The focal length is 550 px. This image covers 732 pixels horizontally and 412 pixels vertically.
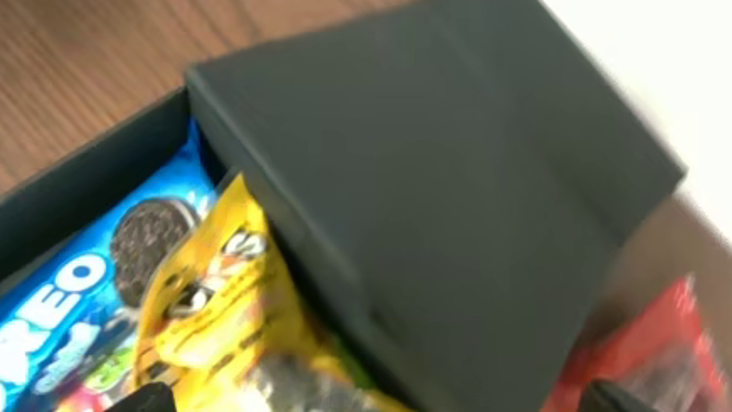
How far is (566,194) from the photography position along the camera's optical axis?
331 mm

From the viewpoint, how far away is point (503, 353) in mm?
237

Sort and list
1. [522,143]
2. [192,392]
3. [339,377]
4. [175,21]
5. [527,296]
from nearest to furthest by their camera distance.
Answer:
[192,392] → [339,377] → [527,296] → [175,21] → [522,143]

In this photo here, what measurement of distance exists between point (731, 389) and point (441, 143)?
0.24 m

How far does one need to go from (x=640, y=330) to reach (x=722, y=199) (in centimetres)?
14.0

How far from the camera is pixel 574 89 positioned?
35.8 centimetres

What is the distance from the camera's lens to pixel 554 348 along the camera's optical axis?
0.834ft

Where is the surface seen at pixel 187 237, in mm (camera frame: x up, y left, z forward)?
(-13, 69, 213)

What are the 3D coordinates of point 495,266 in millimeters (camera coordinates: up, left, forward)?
(-30, -63, 264)

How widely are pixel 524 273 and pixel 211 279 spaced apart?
0.496 feet

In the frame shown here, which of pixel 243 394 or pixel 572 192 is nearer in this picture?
pixel 243 394

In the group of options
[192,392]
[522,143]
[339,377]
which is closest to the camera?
[192,392]

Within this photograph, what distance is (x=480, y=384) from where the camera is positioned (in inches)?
8.71

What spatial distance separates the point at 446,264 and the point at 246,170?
9.8 centimetres

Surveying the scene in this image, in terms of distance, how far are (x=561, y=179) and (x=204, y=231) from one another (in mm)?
220

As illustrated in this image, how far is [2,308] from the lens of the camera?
0.20 m

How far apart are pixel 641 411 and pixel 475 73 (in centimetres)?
28.7

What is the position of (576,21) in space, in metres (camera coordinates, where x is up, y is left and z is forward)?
(0.121, -0.137, 0.357)

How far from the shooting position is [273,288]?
226 mm

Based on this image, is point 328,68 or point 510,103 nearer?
point 328,68

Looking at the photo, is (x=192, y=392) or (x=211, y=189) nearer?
(x=192, y=392)

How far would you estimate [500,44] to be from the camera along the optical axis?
0.35m

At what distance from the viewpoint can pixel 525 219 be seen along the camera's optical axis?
0.977ft
